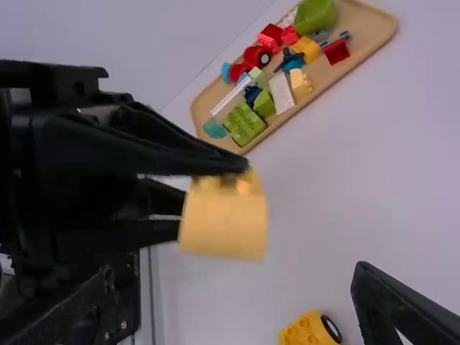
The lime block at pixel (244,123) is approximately 6 centimetres in width.
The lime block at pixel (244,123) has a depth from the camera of 49 centimetres.
